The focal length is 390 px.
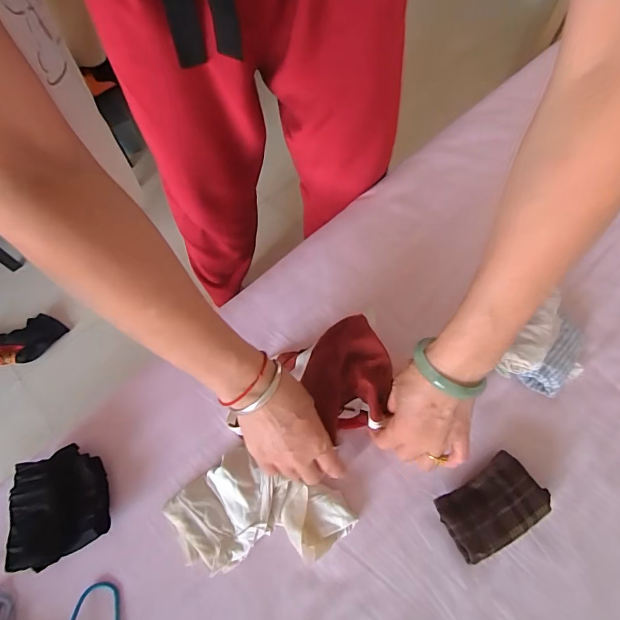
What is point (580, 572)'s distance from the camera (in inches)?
15.55

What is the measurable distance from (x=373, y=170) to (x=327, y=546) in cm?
50.9

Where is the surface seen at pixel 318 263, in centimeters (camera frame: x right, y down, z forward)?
(1.2, -6.5, 54.4)

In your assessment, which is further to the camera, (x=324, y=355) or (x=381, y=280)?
(x=381, y=280)

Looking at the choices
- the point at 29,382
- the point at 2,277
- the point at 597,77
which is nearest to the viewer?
the point at 597,77

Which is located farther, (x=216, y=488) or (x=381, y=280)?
(x=381, y=280)

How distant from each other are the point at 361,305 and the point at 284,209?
2.221 ft

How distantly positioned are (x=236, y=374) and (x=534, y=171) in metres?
0.254

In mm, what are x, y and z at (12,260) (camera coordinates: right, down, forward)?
(-794, -132, 1040)

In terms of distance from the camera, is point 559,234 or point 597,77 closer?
point 597,77

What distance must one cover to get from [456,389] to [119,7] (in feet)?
1.631

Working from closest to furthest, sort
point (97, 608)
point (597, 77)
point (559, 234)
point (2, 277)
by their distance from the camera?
point (597, 77)
point (559, 234)
point (97, 608)
point (2, 277)

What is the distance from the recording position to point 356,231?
56.7 cm

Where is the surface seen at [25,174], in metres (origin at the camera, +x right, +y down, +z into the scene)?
(-0.150, -0.071, 0.205)

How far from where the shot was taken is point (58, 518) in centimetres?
39.3

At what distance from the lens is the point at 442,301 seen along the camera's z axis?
0.516 meters

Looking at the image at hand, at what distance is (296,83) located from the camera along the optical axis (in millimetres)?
506

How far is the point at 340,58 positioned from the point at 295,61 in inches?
2.16

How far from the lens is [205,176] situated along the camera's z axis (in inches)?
23.34

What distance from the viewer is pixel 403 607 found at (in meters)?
0.384

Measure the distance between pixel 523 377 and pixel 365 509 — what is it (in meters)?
0.247

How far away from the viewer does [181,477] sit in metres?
0.434

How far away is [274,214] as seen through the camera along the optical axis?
110.8 centimetres
